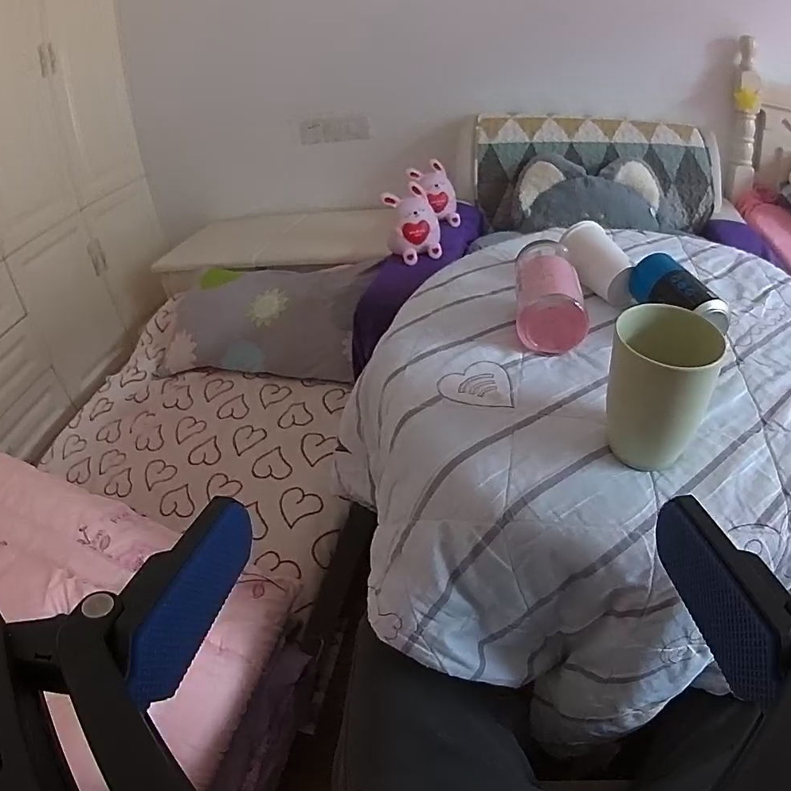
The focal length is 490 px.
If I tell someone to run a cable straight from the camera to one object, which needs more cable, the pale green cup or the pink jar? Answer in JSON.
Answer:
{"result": "the pink jar"}
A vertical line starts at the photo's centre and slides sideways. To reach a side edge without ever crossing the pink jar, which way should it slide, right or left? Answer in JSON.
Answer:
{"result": "left"}
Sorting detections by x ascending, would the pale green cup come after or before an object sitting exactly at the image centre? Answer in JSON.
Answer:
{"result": "after"}
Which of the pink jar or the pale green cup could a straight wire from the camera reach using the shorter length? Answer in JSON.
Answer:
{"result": "the pale green cup"}
